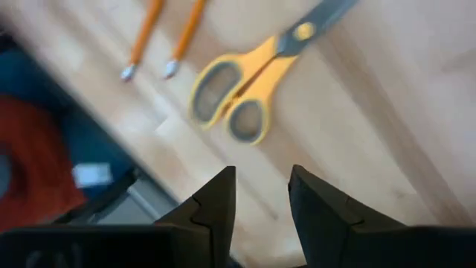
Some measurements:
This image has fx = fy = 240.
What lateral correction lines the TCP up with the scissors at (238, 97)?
left 0.5 in
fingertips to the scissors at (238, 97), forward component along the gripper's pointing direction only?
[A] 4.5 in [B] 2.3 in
A
